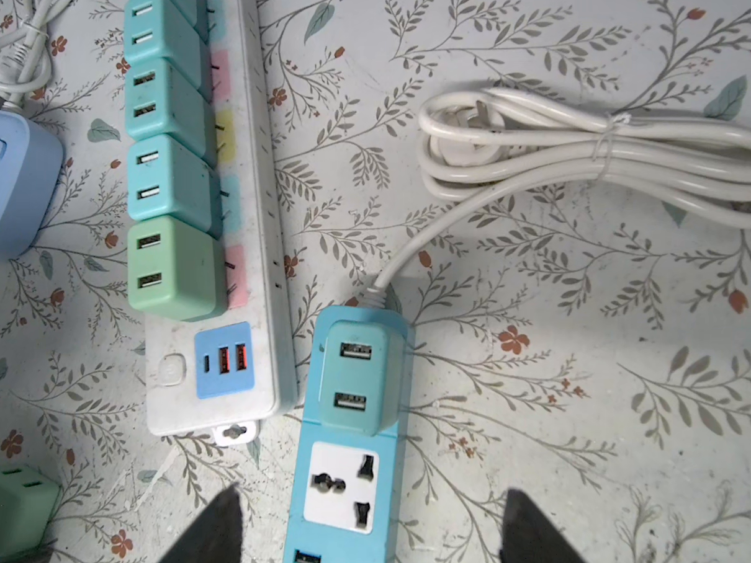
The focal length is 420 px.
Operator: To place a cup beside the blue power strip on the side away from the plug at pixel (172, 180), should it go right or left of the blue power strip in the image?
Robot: Right.
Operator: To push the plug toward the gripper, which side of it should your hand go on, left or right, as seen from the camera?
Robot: Left.
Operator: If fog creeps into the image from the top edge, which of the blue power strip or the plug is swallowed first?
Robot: The plug.
